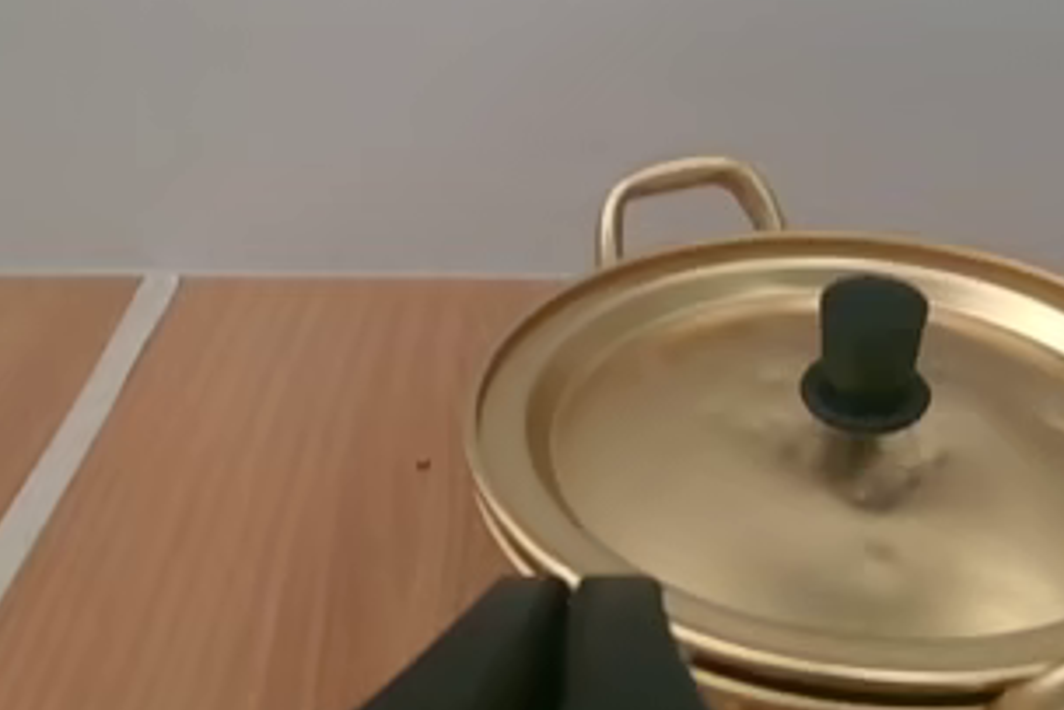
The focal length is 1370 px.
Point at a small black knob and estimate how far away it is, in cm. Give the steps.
Pixel: (869, 358)
Opposite edges: (866, 274), (866, 438)
Size in pixels = 438 − 274 = 164 px
Physical size ≈ 3.5 cm
Depth = focal length × physical size / size in pixels = 1370 × 3.5 / 164 = 29.2 cm
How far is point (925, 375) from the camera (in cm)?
31.0
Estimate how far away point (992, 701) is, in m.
0.222
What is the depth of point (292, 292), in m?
0.484
